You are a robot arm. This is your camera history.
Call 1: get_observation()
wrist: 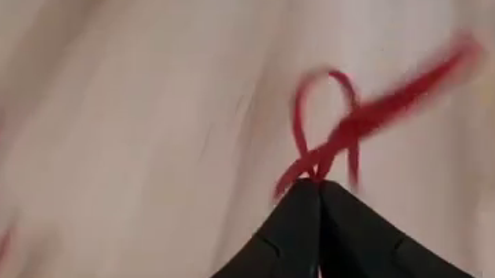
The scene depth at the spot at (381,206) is 24 centimetres.
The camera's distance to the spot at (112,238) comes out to 21 centimetres.
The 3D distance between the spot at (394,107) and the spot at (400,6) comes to 10 centimetres.
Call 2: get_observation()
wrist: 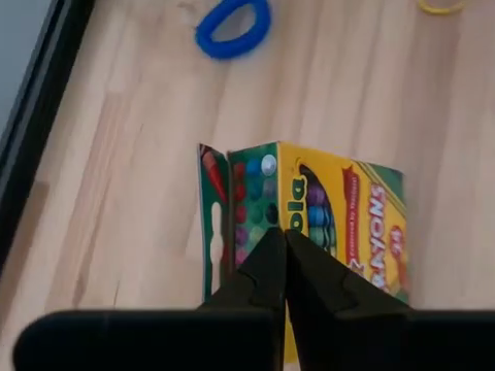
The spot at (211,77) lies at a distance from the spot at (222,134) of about 4 centimetres.
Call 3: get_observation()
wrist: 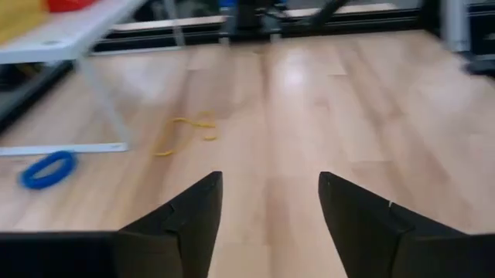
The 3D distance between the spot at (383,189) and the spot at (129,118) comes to 35 centimetres.
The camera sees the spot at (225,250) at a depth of 22 centimetres.
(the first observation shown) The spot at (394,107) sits 28 centimetres from the camera.
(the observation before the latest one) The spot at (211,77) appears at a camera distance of 24 centimetres.
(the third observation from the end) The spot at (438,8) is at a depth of 33 centimetres.
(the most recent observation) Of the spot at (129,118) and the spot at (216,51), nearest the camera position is the spot at (129,118).
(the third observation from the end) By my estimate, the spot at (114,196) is 22 centimetres from the camera.
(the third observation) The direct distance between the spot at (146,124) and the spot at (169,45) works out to 27 centimetres.
